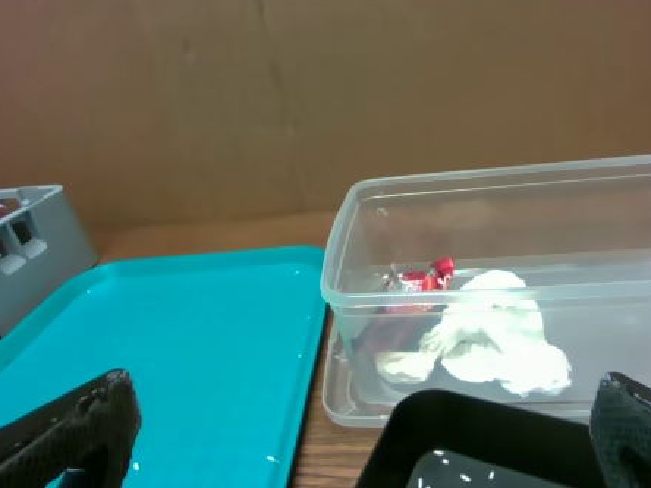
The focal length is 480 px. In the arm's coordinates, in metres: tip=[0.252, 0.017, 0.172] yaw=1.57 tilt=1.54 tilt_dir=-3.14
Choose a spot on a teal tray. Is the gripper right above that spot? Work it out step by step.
Teal tray: pixel (148, 343)
Where the gripper would land: below the picture
Offset right in the picture ≈ -0.219 m
Offset up in the picture ≈ 0.262 m
Picture right, in the arm's axes = (cos(yaw), sin(yaw)) = (cos(1.57), sin(1.57)) = (0.001, 1.000)
Picture up, in the arm's axes = (-sin(yaw), cos(yaw)) = (-1.000, 0.001)
Move = offset right × picture right + offset up × picture up = -0.219 × (0.001, 1.000) + 0.262 × (-1.000, 0.001) = (-0.262, -0.219) m
Goal = tip + move = (0.252, 0.017) + (-0.262, -0.219) = (-0.010, -0.202) m
Length of the move = √((-0.262)² + (-0.219)²) = 0.341 m
Lined up (within 0.02 m)? 0.341 ≥ 0.02, so no
